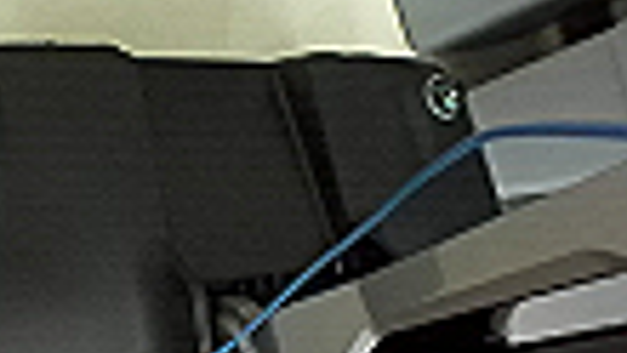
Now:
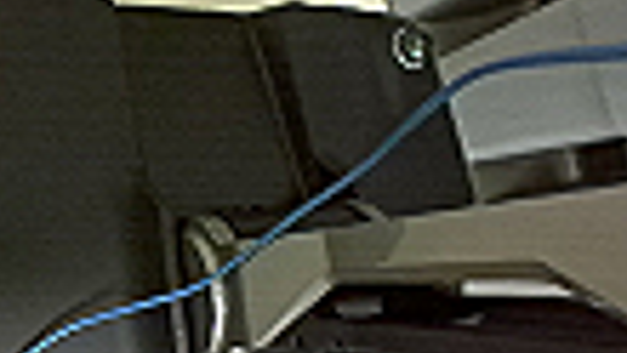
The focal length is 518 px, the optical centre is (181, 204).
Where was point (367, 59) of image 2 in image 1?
[399, 108]
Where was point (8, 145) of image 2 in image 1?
[29, 222]
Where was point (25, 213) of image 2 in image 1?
[48, 297]
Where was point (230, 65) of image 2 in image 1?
[256, 118]
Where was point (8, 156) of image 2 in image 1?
[29, 235]
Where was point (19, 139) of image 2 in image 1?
[41, 215]
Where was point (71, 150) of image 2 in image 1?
[95, 225]
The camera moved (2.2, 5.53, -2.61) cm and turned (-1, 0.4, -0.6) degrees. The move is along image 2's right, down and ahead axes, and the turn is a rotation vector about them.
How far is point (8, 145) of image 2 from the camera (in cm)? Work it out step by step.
Same point in image 1: (29, 222)
Lens distortion: small
With the camera's turn undone = (29, 222) rotated by (1, -0.4, 0.6) degrees = (25, 211)
Shift in y = 211 − 145 = 66 px
Pixels from centre = 211 − 204 = 7 px
Depth = (focal length × move down − pixels from centre × move ahead) / shift = (518 × 5.53 − 7 × (-2.61)) / 66 = (2864.54 − (-18.27)) / 66 = 2882.81 / 66 = 43.7 cm
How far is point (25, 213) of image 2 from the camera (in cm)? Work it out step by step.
Same point in image 1: (48, 297)
Lens distortion: small
With the camera's turn undone = (48, 297) rotated by (1, -0.4, 0.6) degrees = (44, 286)
Shift in y = 286 − 213 = 73 px
Pixels from centre = 286 − 204 = 82 px
Depth = (focal length × move down − pixels from centre × move ahead) / shift = (518 × 5.53 − 82 × (-2.61)) / 73 = (2864.54 − (-214.02)) / 73 = 3078.56 / 73 = 42.2 cm
